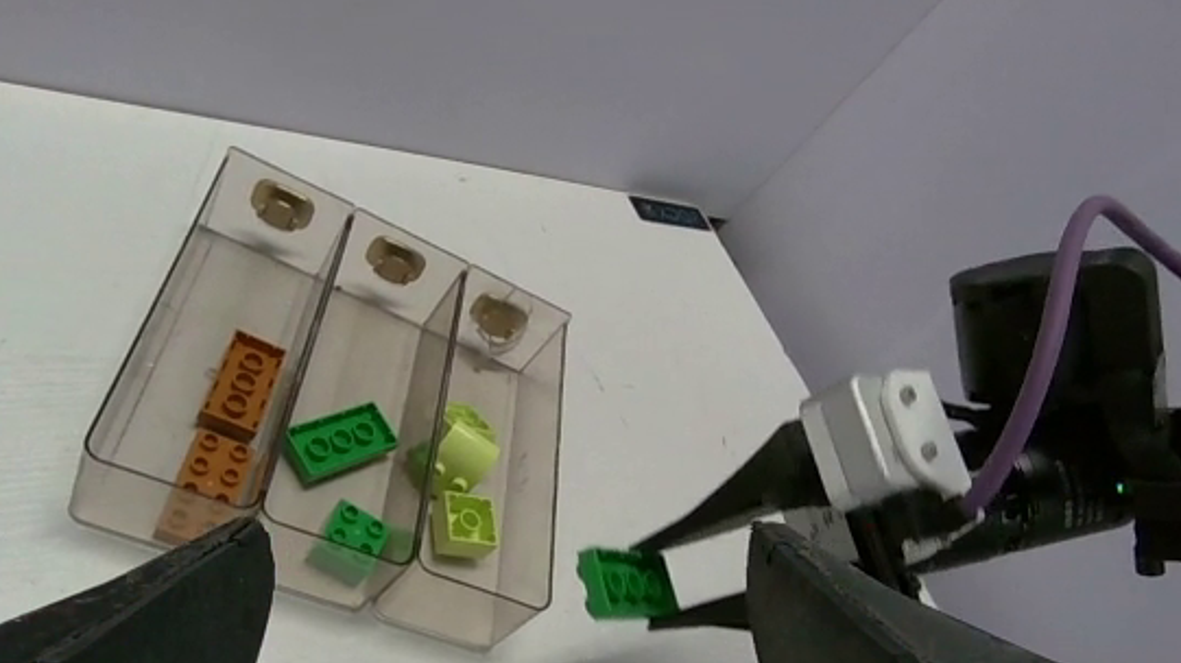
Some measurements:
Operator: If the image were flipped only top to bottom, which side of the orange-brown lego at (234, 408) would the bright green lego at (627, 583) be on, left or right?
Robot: right
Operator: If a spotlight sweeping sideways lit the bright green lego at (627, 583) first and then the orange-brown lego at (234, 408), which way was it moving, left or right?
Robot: left
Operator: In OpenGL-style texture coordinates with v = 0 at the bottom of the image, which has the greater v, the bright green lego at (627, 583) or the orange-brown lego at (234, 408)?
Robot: the orange-brown lego
